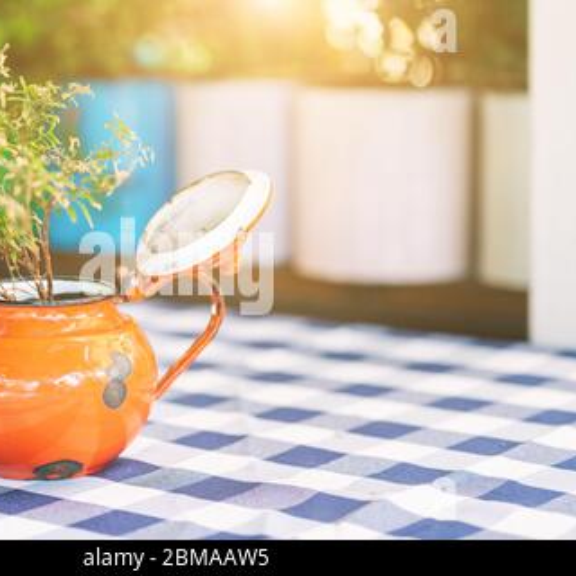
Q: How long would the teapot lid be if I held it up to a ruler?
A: roughly 0.3 feet
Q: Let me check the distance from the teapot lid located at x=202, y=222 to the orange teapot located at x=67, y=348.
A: roughly 0.4 feet
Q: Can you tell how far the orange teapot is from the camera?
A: roughly 4.4 feet
